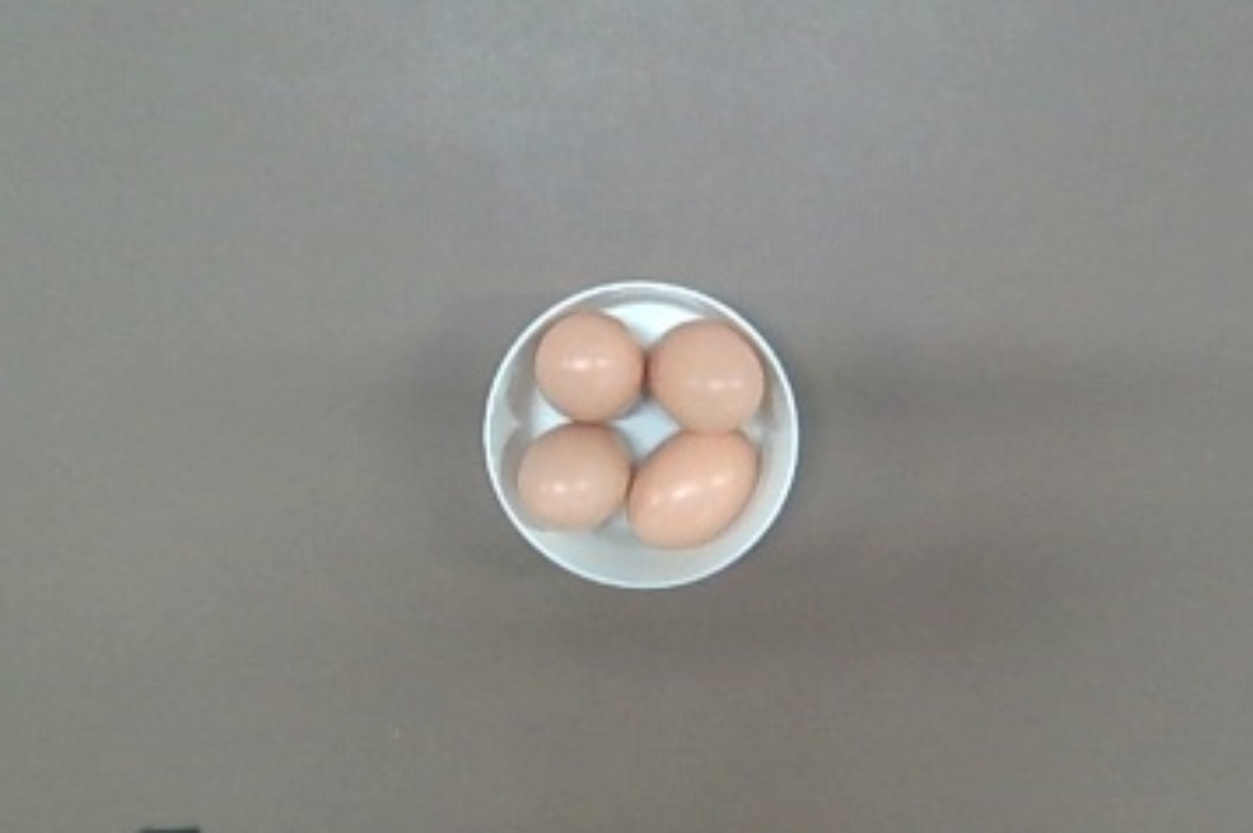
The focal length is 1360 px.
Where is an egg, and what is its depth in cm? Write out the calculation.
Position in the image: (691, 488)
Opposite edges: (643, 537), (745, 435)
Apparent size = sqrt((745 - 643)^2 + (537 - 435)^2) = 144 px
True size: about 5.4 cm
Distance from the camera = focal length * true size / apparent size = 1360 * 5.4 / 144 = 51.0 cm
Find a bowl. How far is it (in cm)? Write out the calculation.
Position in the image: (652, 306)
Opposite edges: (484, 434), (796, 434)
Apparent size = 796 - 484 = 312 px
True size: about 12.0 cm
Distance from the camera = focal length * true size / apparent size = 1360 * 12.0 / 312 = 52.3 cm
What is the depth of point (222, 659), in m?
0.579
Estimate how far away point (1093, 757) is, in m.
0.584
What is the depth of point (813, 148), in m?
0.539
